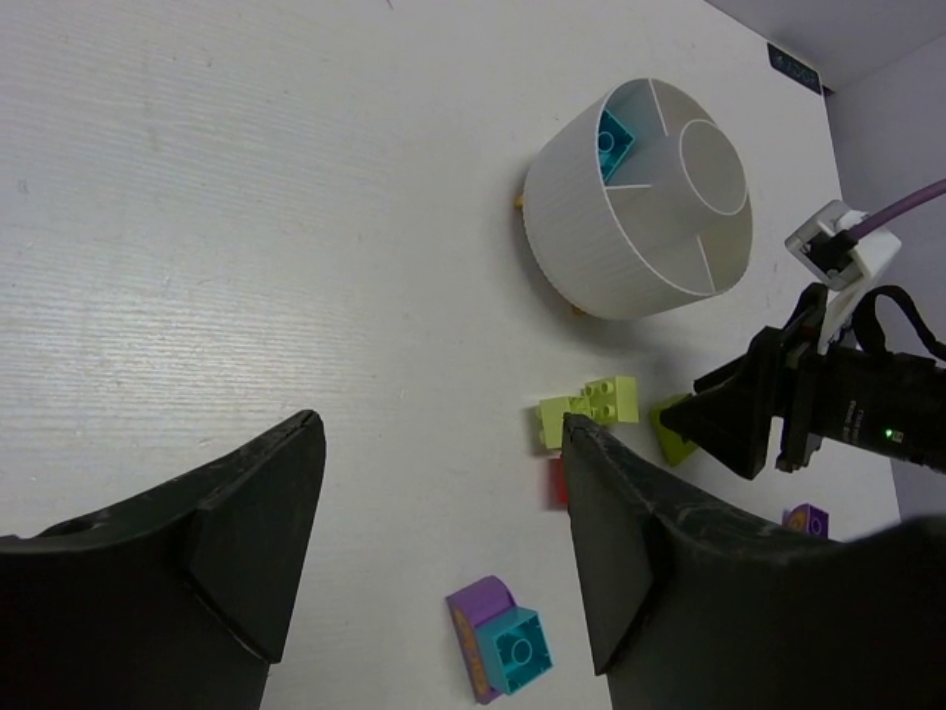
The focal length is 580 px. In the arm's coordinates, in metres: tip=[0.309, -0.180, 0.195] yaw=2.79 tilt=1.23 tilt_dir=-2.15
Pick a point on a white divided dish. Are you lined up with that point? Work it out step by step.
White divided dish: at (639, 262)
Spot straight below the gripper: (263, 473)
Gap right in the image ≈ 0.174 m
Gap up in the image ≈ 0.123 m
Image right, in the arm's axes = (cos(yaw), sin(yaw)) = (cos(2.79), sin(2.79)) = (-0.939, 0.344)
Image up, in the arm's axes = (-sin(yaw), cos(yaw)) = (-0.344, -0.939)
Move = gap right × image right + gap up × image up = 0.174 × (-0.939, 0.344) + 0.123 × (-0.344, -0.939) = (-0.206, -0.056) m
Goal = tip + move = (0.309, -0.180) + (-0.206, -0.056) = (0.103, -0.236) m
Length of the move = √((-0.206)² + (-0.056)²) = 0.213 m
Lined up (within 0.02 m)? 0.213 ≥ 0.02, so no
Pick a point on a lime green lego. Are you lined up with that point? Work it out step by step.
Lime green lego: at (612, 395)
Spot straight below the gripper: (263, 473)
Gap right in the image ≈ 0.216 m
Gap up in the image ≈ 0.061 m
Image right, in the arm's axes = (cos(yaw), sin(yaw)) = (cos(2.79), sin(2.79)) = (-0.939, 0.344)
Image up, in the arm's axes = (-sin(yaw), cos(yaw)) = (-0.344, -0.939)
Move = gap right × image right + gap up × image up = 0.216 × (-0.939, 0.344) + 0.061 × (-0.344, -0.939) = (-0.224, 0.017) m
Goal = tip + move = (0.309, -0.180) + (-0.224, 0.017) = (0.085, -0.163) m
Length of the move = √((-0.224)² + 0.017²) = 0.225 m
Lined up (within 0.02 m)? 0.225 ≥ 0.02, so no
